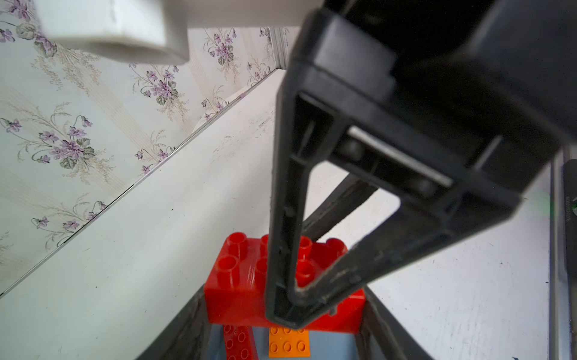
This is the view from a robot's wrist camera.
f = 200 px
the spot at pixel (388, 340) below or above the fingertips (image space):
Below.
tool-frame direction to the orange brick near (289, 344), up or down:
Down.
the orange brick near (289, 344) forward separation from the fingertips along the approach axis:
2.6 inches.
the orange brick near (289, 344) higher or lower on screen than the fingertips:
Lower.
